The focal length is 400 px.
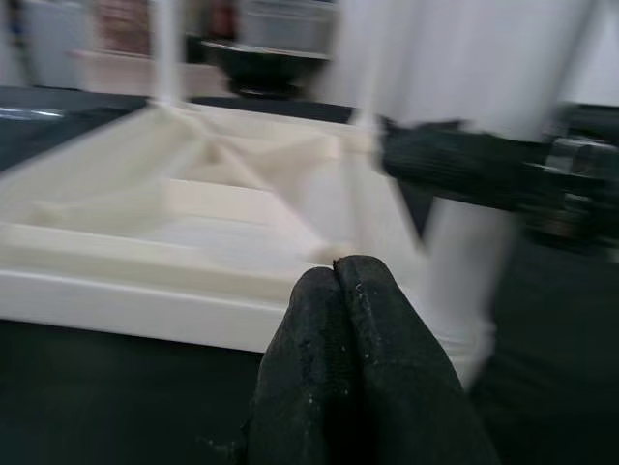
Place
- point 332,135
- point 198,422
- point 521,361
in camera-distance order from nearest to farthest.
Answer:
point 198,422
point 521,361
point 332,135

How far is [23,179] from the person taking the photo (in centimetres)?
24.9

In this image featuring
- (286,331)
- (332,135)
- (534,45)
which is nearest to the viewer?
(286,331)

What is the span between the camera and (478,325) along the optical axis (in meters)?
0.20

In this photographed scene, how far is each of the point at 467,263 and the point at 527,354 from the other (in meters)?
0.11

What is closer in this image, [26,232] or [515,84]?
[515,84]

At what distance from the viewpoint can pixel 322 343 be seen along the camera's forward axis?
0.07 meters

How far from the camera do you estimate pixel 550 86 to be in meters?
0.14

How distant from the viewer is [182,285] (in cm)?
19.7

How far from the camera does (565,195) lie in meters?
0.13

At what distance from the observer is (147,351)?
196mm

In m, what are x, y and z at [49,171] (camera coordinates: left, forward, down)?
(0.185, 0.274, -0.053)

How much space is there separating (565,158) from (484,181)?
0.03m

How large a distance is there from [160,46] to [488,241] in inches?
19.09

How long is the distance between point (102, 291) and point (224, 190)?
0.418 ft

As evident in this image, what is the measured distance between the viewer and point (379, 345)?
6.4cm

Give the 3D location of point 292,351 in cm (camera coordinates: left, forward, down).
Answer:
(0.4, 6.5, 1.7)

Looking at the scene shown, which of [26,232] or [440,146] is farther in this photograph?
[26,232]

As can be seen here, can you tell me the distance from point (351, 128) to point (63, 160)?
348 mm

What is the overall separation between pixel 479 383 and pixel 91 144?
344mm

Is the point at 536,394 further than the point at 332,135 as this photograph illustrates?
No

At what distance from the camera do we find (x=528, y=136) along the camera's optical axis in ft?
0.46

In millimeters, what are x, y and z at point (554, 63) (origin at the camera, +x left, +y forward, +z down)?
(-80, 131, -62)
